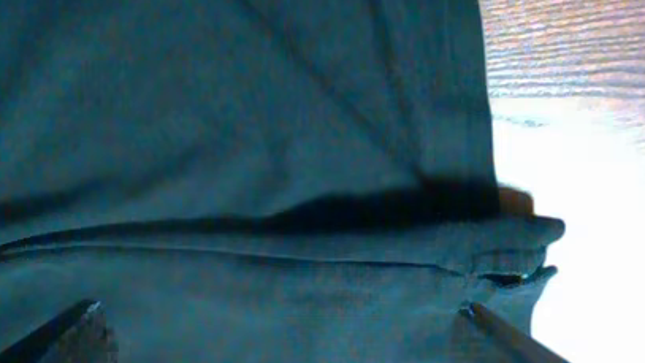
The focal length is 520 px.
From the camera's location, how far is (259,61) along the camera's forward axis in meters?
0.227

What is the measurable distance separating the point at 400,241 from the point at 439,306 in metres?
0.040

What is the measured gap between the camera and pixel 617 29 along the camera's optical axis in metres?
0.239

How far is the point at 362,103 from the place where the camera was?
23.8 centimetres

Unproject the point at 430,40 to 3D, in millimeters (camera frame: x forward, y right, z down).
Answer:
(233, 48, -64)

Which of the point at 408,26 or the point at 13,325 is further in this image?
the point at 13,325

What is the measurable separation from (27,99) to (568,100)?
0.819 ft

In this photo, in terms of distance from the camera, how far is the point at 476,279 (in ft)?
0.846

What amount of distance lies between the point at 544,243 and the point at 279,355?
143 mm

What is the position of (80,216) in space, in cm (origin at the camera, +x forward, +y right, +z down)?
(23.7, -11.5, 1.7)

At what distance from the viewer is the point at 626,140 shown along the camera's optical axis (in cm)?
25.2

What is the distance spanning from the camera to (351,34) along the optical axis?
22.9 cm

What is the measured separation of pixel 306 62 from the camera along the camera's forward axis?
0.756 feet

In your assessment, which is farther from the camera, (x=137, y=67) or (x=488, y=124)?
(x=488, y=124)

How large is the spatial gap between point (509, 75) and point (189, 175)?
6.12 inches

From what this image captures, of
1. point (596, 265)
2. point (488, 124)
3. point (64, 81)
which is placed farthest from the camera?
point (596, 265)

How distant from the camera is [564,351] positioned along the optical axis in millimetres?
280
